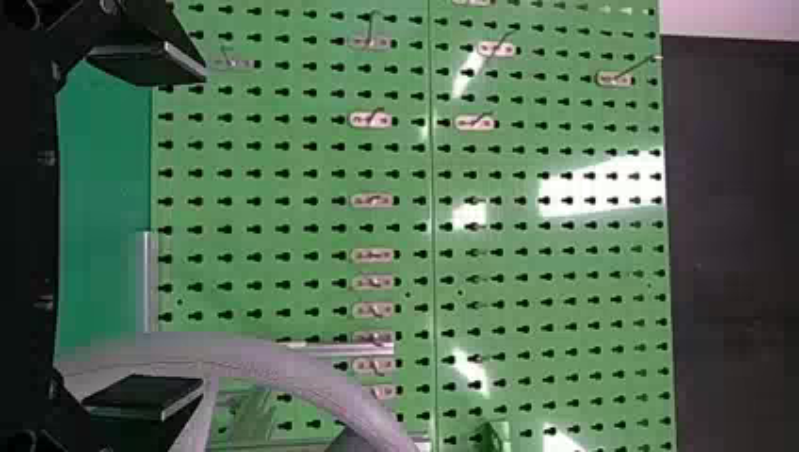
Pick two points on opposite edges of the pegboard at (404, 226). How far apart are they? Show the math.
True span ~ 99.3 cm
Opposite edges: (153, 226), (666, 226)
Span in the image = 666 - 153 = 513 px
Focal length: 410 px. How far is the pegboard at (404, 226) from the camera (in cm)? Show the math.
Depth = focal length * true span / span in the image = 410 * 99.3 / 513 = 79.4 cm
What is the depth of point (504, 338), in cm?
78.1
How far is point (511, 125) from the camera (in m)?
0.802
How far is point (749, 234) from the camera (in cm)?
96.7
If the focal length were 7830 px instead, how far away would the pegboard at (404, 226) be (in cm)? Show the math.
Depth = focal length * true span / span in the image = 7830 * 99.3 / 513 = 1515.6 cm
